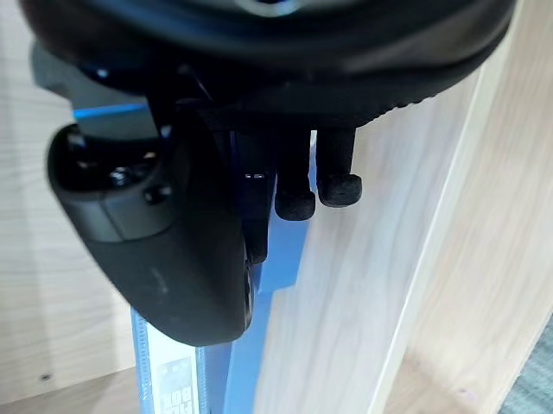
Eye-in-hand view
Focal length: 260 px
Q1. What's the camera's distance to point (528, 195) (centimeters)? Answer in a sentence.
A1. Seen from the camera, point (528, 195) lies at a depth of 38.1 cm.

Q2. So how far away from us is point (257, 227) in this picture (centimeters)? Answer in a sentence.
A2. Point (257, 227) lies at roughly 12.5 cm from the camera.

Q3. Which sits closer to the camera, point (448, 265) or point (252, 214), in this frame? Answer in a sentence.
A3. Of point (448, 265) and point (252, 214), the camera is closer to point (252, 214).

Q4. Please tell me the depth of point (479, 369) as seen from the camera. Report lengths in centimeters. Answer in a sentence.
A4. Judging by eye, point (479, 369) is 44.1 cm from the camera.

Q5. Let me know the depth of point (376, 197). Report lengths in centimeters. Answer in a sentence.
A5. Along the camera's viewing axis, point (376, 197) is 15.6 cm out.

